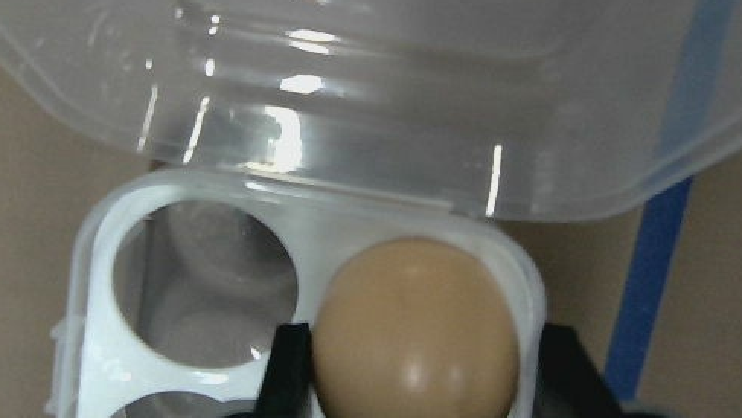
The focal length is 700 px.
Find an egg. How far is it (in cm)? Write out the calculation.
Position in the image: (415, 357)
Edge pixels: (314, 360), (518, 360)
Apparent span = 518 - 314 = 204 px
Physical span ≈ 3.9 cm
Depth = focal length × physical span / apparent span = 700 × 3.9 / 204 = 13.4 cm
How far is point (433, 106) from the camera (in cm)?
17.6
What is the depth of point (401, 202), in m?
0.14
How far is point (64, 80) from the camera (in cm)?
17.9
